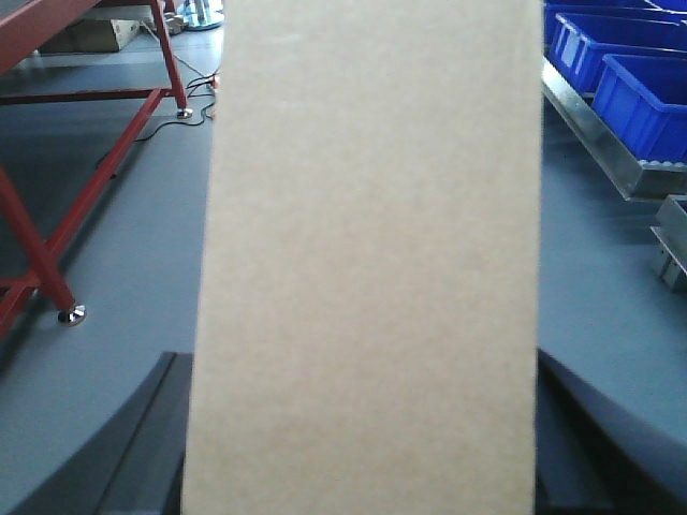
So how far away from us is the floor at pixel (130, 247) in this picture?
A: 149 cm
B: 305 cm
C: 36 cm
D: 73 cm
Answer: A
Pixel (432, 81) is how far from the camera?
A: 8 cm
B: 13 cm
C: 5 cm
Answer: A
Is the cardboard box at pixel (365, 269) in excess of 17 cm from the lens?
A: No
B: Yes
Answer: A
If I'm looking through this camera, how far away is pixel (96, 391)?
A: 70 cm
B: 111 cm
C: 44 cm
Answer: B
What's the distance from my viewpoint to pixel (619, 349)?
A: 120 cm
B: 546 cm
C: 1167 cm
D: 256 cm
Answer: A
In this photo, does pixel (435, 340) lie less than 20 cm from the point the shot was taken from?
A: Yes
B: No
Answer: A
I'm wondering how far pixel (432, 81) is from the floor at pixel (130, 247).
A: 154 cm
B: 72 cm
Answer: A
